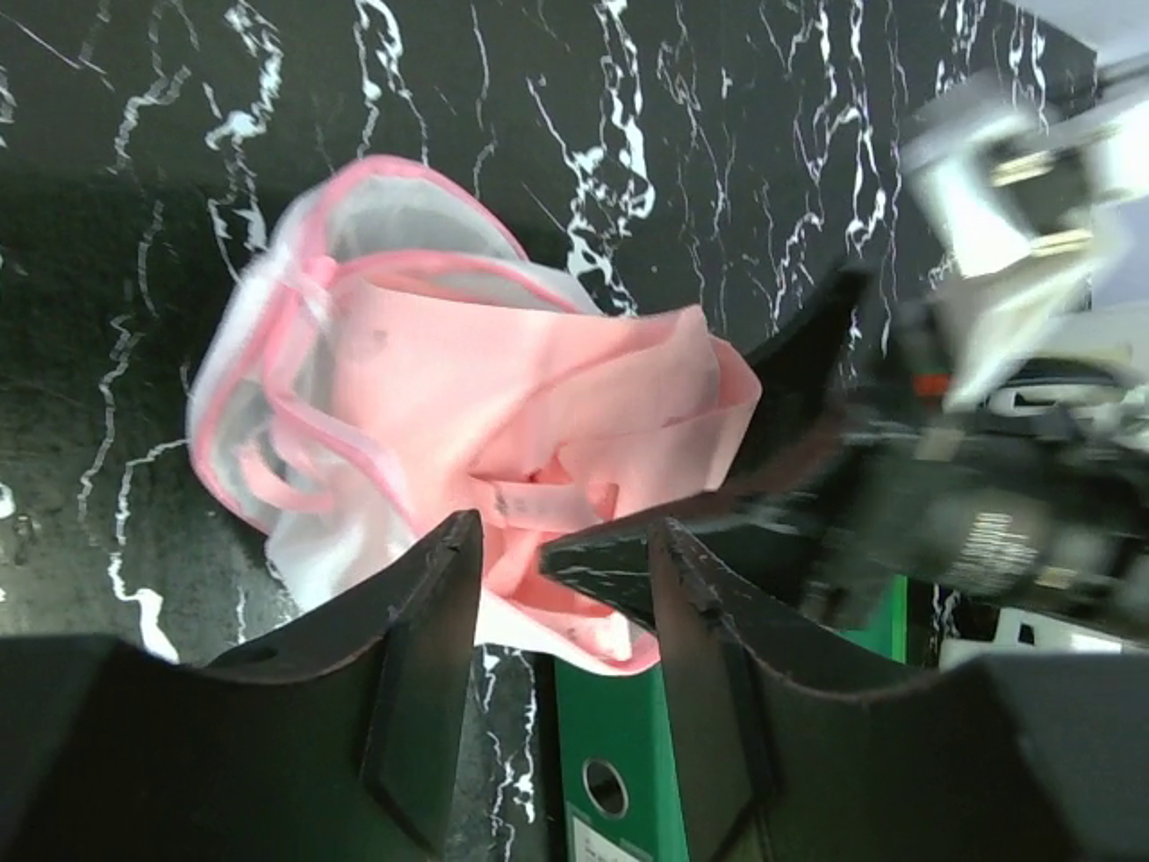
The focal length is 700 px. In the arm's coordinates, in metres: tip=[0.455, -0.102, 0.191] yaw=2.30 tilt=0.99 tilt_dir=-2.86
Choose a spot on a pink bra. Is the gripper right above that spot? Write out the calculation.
Pink bra: pixel (401, 376)
Spot straight below the gripper: (341, 477)
Offset right in the picture ≈ -0.012 m (measured in the arm's xy plane; from this camera angle, the point appears right of the landing spot)
Offset up in the picture ≈ 0.036 m
Picture right, in the arm's axes = (cos(yaw), sin(yaw)) = (cos(2.30), sin(2.30)) = (-0.666, 0.746)
Picture up, in the arm's axes = (-sin(yaw), cos(yaw)) = (-0.746, -0.666)
Move = offset right × picture right + offset up × picture up = -0.012 × (-0.666, 0.746) + 0.036 × (-0.746, -0.666) = (-0.019, -0.033) m
Goal = tip + move = (0.455, -0.102) + (-0.019, -0.033) = (0.436, -0.135) m
Distance to move = √((-0.019)² + (-0.033)²) = 0.038 m
Lined up (within 0.02 m)? 0.038 ≥ 0.02, so no
